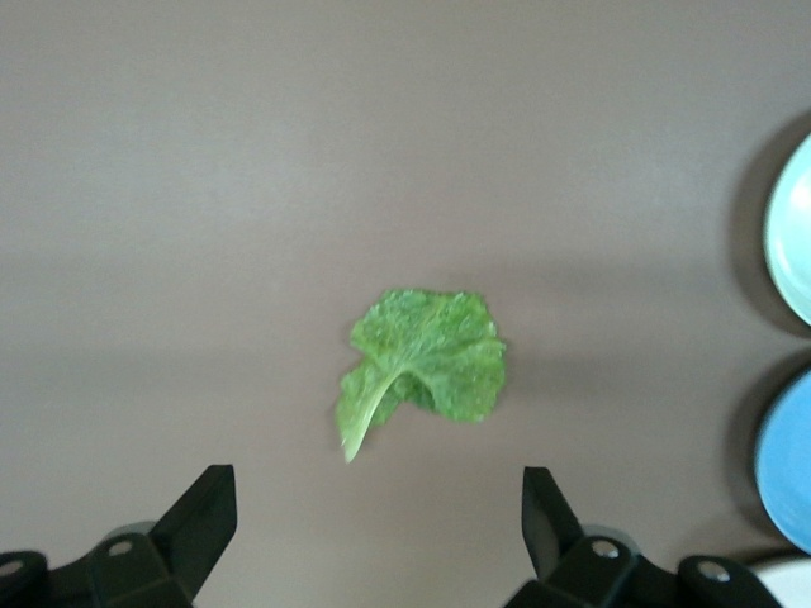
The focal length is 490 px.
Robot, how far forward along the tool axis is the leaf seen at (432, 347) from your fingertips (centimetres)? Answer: 24.5 centimetres.
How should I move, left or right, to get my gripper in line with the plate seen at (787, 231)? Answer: Right.
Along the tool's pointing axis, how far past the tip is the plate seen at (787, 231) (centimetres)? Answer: 24.0 centimetres.
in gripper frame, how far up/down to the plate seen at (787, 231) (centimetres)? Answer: Up 10.5 centimetres.
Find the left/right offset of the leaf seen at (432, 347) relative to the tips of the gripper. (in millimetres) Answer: Right 29 millimetres.
